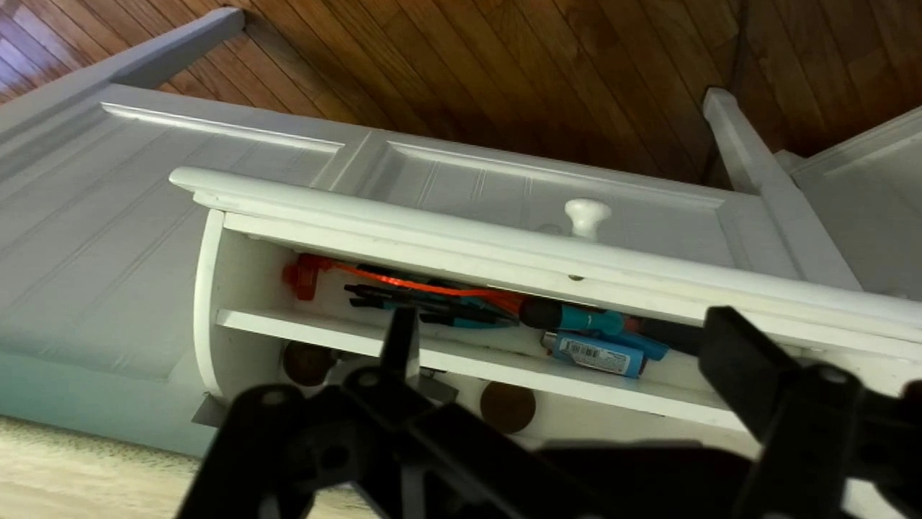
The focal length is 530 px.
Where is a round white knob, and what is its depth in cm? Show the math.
Position in the image: (588, 215)
Edges: (580, 238), (590, 199)
Apparent size = sqrt((590 - 580)**2 + (238 - 199)**2) = 40 px
True size ~ 2.5 cm
Depth = focal length * true size / apparent size = 530 * 2.5 / 40 = 33.1 cm
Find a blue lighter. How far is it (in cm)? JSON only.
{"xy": [597, 354], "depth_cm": 45.0}
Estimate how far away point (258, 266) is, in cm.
38.8
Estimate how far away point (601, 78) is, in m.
1.103
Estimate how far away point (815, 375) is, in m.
0.116
